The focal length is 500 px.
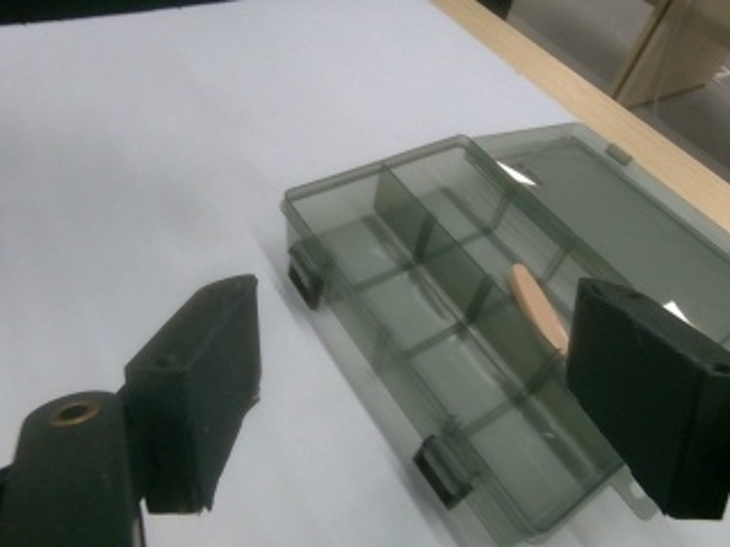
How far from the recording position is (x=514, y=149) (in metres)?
0.356

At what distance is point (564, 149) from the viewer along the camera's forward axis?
376mm

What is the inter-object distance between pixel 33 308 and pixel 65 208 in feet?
0.234

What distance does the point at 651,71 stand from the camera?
5.312 ft

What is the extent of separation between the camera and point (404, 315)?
0.893 feet

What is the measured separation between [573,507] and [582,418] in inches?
2.36

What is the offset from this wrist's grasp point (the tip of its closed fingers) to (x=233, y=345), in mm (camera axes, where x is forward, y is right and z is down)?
(-29, -32, 5)

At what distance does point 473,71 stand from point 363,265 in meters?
0.260

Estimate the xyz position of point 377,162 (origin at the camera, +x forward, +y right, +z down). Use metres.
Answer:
(0.289, 0.007, -0.064)

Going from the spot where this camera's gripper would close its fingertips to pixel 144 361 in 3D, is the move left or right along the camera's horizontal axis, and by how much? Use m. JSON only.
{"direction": "left", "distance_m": 0.040}

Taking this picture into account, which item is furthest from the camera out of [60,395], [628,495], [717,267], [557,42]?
[557,42]

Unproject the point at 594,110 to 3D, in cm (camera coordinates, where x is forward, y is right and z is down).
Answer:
(47.0, 21.9, -15.6)

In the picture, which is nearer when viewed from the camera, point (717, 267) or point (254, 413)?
point (254, 413)

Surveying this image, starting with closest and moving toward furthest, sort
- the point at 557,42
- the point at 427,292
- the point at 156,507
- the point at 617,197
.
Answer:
the point at 156,507 → the point at 427,292 → the point at 617,197 → the point at 557,42

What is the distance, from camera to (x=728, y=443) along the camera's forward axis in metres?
0.066

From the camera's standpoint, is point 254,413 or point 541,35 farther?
point 541,35

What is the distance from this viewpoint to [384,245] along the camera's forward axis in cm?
30.2

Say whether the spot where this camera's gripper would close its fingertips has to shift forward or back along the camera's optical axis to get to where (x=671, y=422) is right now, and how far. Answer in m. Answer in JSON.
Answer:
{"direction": "back", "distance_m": 0.043}

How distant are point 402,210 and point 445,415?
131 millimetres

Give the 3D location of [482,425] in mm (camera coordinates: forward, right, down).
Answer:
(238, 57, 73)

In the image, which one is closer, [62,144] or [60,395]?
[60,395]

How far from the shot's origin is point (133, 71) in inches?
15.21

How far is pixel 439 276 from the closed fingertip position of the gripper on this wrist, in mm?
176

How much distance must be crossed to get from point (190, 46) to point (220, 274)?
0.816ft

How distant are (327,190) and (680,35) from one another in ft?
5.848

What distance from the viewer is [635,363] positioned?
7.8cm

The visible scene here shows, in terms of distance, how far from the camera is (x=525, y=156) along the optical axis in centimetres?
35.9
